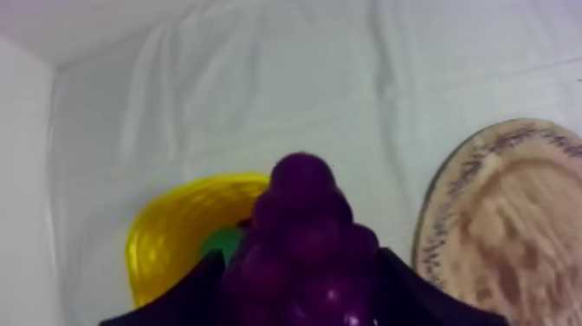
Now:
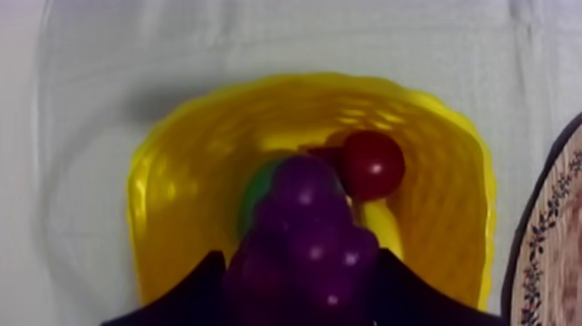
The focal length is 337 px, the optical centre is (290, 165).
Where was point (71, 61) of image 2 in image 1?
[73, 175]
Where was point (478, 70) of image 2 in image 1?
[354, 144]
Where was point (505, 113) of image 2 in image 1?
[382, 169]
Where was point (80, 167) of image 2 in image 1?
[87, 254]
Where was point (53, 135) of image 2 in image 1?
[64, 231]
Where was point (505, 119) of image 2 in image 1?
[383, 173]
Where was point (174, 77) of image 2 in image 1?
[149, 184]
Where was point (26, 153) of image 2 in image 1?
[43, 246]
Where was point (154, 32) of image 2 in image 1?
[132, 153]
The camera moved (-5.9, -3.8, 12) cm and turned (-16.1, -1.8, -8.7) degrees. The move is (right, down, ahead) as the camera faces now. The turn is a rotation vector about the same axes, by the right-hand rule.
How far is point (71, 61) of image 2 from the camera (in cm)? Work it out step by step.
Same point in image 1: (73, 175)
Lens distortion: too large to triangulate
Estimated depth ≈ 31.5 cm
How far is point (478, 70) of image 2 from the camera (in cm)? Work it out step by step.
Same point in image 1: (354, 144)
Lens distortion: too large to triangulate
Estimated depth ≈ 23.9 cm
